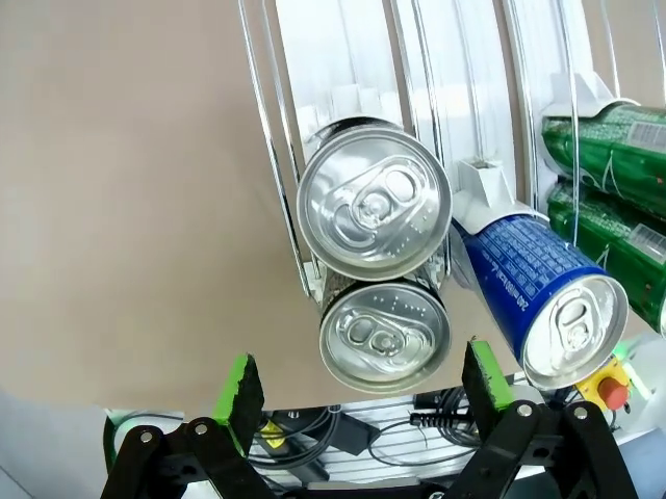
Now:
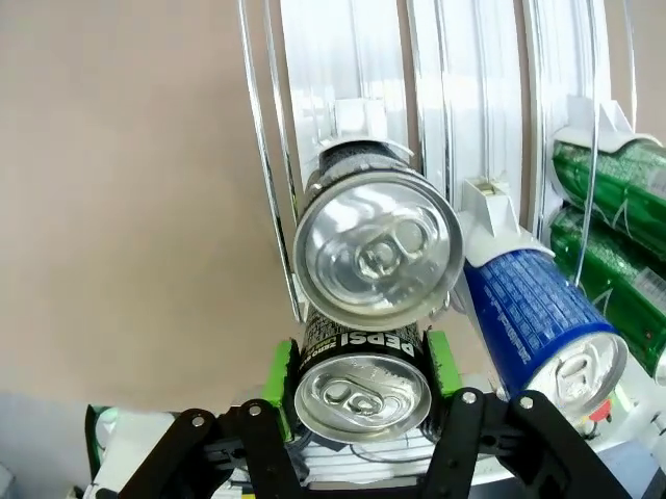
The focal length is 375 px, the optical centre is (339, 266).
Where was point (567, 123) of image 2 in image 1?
[553, 100]
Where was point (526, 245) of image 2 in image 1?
[519, 211]
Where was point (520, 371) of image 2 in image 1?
[521, 320]
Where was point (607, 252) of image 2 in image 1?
[601, 215]
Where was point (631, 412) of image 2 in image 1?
[649, 400]
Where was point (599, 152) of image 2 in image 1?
[581, 117]
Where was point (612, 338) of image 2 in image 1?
[607, 282]
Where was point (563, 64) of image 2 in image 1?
[544, 46]
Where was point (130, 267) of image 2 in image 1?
[144, 265]
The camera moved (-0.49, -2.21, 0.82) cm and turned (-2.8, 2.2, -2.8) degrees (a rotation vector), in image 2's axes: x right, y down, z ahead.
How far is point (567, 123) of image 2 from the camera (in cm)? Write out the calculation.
In image 1: (553, 100)
Lens distortion: too large to triangulate
Estimated depth ≈ 20.4 cm
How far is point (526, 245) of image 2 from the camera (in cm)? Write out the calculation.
In image 1: (519, 211)
Lens distortion: too large to triangulate
Estimated depth ≈ 17.0 cm
